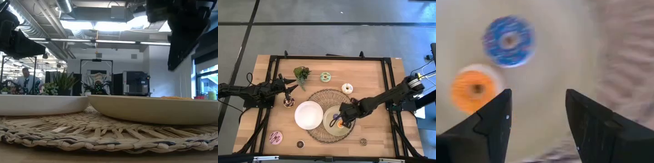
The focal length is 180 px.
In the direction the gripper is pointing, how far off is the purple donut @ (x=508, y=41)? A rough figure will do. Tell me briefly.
7cm.
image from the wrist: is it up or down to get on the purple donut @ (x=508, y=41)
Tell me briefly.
Shift up, then it points at the purple donut @ (x=508, y=41).
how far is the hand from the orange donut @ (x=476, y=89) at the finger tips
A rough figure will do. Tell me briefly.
9cm, roughly.
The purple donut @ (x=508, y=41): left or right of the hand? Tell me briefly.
From what I can see, left.
